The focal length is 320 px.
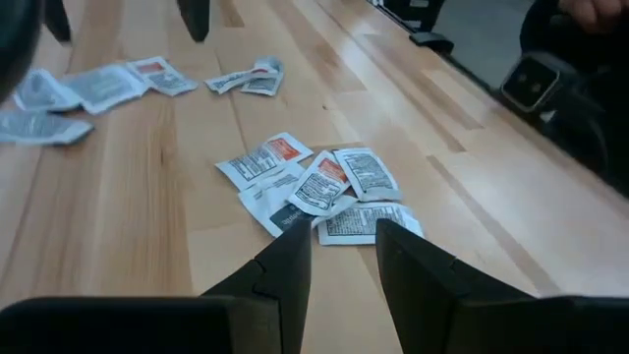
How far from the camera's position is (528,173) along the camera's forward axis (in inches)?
10.10

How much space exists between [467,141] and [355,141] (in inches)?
4.08

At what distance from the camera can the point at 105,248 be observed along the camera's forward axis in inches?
6.16

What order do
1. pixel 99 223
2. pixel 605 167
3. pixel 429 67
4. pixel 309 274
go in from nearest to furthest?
pixel 309 274, pixel 99 223, pixel 605 167, pixel 429 67

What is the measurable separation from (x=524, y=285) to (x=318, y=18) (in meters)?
0.400

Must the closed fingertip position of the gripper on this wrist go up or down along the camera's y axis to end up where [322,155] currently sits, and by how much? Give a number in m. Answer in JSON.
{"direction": "up", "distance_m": 0.036}

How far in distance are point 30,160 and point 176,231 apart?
10.4 centimetres

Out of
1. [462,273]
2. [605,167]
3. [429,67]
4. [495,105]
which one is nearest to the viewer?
[462,273]

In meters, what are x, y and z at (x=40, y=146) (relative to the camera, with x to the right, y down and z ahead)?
(-0.172, -0.021, 0.196)

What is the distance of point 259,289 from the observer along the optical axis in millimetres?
60

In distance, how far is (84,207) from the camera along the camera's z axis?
0.560 ft

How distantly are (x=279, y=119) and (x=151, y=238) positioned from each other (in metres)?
0.132

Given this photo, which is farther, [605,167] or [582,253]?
[605,167]

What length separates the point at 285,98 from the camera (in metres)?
0.278

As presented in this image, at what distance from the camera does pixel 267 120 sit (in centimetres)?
25.1

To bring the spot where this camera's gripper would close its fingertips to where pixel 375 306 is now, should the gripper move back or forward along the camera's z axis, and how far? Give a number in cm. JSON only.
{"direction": "forward", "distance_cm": 4.8}

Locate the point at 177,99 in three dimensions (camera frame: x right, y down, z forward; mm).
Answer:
(-111, -64, 253)

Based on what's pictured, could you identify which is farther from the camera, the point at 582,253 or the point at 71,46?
the point at 71,46

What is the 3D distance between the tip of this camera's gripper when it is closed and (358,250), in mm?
74

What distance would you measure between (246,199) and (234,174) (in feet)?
0.066

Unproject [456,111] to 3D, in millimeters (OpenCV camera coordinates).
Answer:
(137, -66, 309)

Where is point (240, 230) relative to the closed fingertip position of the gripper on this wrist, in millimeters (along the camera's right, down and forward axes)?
(-52, 9, 67)

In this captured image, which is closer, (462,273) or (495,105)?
(462,273)

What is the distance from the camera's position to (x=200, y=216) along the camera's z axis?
178 mm

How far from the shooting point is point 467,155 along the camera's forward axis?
260mm

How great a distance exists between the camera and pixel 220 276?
0.155 meters

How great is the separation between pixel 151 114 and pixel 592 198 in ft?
1.129
